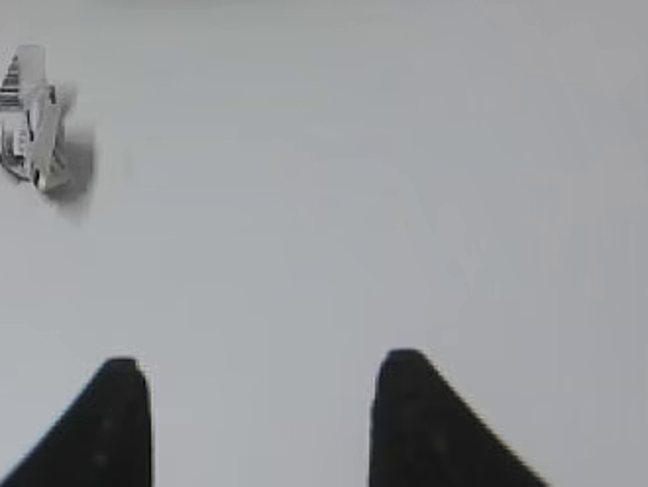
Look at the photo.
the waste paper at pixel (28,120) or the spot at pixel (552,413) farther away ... The waste paper at pixel (28,120)
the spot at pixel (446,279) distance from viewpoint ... 39 centimeters
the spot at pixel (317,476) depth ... 34 centimeters
